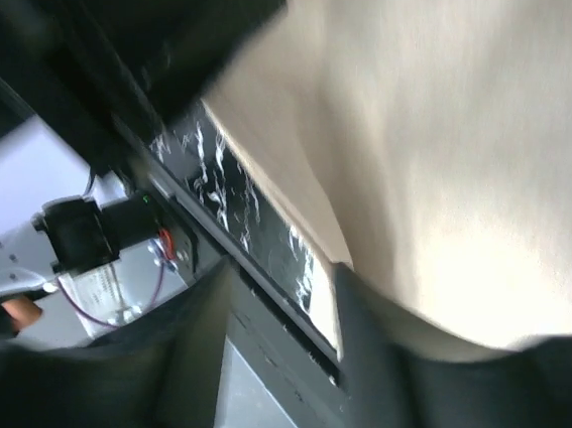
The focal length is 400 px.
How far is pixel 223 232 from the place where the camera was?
1.311 feet

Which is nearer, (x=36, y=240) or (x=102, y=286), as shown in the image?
(x=36, y=240)

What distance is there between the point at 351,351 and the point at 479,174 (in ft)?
0.33

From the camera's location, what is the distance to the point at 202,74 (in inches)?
5.49

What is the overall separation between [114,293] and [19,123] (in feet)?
3.16

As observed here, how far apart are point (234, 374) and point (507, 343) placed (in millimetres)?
399

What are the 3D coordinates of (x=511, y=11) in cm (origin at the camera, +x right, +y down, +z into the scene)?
(7.9, -7.1, 13.7)

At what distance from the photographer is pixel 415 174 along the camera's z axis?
0.19 metres

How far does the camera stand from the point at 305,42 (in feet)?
0.70

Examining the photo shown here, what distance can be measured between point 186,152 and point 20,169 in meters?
0.46

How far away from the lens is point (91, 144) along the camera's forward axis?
111 millimetres

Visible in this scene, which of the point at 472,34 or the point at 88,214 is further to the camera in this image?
the point at 88,214

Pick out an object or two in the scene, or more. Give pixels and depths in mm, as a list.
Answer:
- napkin (442, 150): 177 mm

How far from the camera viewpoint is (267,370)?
16.66 inches

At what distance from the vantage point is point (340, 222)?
0.822 feet

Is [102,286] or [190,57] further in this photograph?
[102,286]

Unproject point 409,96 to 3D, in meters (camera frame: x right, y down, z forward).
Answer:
(0.056, -0.054, 0.180)

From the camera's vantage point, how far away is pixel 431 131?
178mm
